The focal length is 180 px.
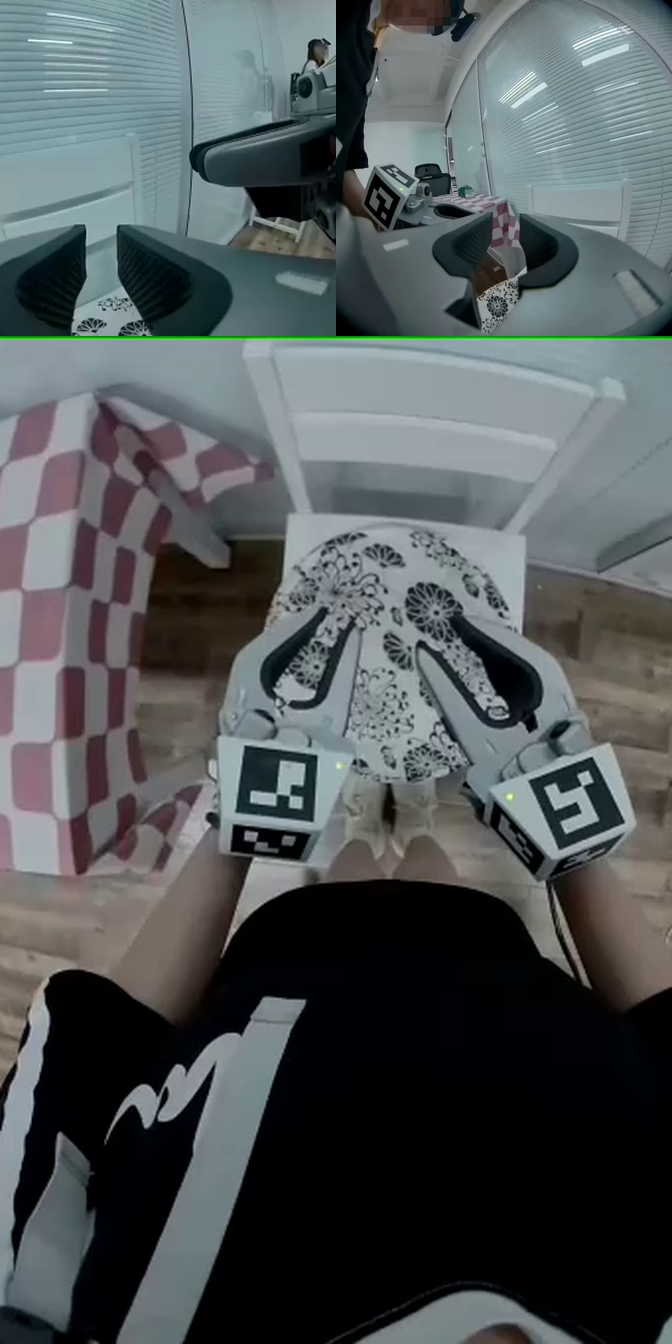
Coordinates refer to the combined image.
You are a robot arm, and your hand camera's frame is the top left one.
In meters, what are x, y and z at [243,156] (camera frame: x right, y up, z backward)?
(0.045, 0.006, -0.113)

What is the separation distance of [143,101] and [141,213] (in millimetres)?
331

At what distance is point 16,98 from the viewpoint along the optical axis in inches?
10.49

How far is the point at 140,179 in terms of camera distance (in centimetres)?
48.0

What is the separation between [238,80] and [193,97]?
480mm

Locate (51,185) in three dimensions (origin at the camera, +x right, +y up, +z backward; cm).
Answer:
(-21.7, -4.0, -30.2)

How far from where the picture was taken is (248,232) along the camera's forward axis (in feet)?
4.82

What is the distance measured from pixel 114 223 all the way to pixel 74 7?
0.56 meters

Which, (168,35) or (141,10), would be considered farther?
(168,35)

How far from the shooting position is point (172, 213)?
31.58 inches

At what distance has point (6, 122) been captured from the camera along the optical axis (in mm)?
262

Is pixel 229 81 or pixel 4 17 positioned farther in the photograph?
pixel 229 81

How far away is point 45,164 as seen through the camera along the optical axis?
0.29 m

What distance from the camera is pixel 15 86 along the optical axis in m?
0.26

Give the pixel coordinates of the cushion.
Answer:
(113, 335)

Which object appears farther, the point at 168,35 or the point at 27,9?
the point at 168,35

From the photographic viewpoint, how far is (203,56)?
701 millimetres

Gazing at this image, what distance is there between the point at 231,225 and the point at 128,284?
1330mm
